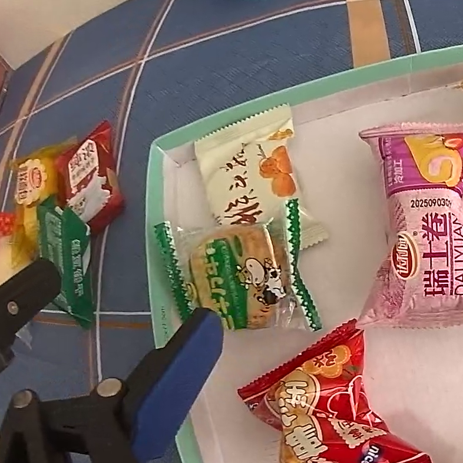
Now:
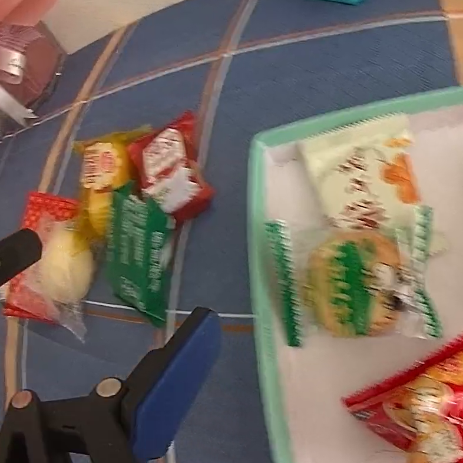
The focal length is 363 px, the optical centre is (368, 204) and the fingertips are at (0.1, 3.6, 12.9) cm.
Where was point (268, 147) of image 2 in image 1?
[164, 151]
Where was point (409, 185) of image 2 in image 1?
[286, 177]
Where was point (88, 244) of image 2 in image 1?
[28, 256]
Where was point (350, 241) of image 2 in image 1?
[223, 238]
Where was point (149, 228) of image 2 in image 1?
[67, 237]
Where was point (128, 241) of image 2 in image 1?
[53, 250]
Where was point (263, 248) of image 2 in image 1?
[155, 249]
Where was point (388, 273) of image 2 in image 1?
[258, 267]
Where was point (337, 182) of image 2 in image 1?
[222, 180]
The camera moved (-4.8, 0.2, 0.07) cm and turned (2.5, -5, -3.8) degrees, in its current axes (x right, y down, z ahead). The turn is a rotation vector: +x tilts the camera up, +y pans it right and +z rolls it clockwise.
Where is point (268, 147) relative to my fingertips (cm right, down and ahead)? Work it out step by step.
In image 1: (164, 151)
Lens distortion: too large to triangulate
Depth ≈ 21.7 cm
Right of the camera ≈ -6.2 cm
Down from the camera ≈ -3.5 cm
From the fingertips = (right, down, depth) − fingertips = (-6.2, -3.5, 21.7) − (0.1, 3.6, 12.9) = (-6.3, -7.1, 8.8) cm
Between the fingers? no
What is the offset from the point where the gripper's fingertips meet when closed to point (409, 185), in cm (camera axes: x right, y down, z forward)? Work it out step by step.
In image 1: (286, 177)
Lens distortion: small
With the camera's turn undone = (286, 177) rotated by (-2.5, 5, 3.8) degrees = (320, 189)
Shift in x = 320 − 409 = -89 px
Pixels from centre = 320 − 368 = -48 px
Depth = (focal length × move right − pixels from centre × move ahead) / shift = (363 × (-4.8) − (-48) × 0.07) / (-89) = (-1742.4 − (-3.36)) / (-89) = -1739.04 / (-89) = 19.5 cm
Right of the camera = (x − centre x) × depth / focal length = (409 − 368) × 19.5 / 363 = 2.2 cm
Down from the camera = (y − centre y) × depth / focal length = (185 − 204) × 19.5 / 363 = -1.0 cm
From the fingertips = (right, down, depth) − fingertips = (2.2, -1.0, 19.5) − (0.1, 3.6, 12.9) = (2.1, -4.6, 6.6) cm
Between the fingers? no
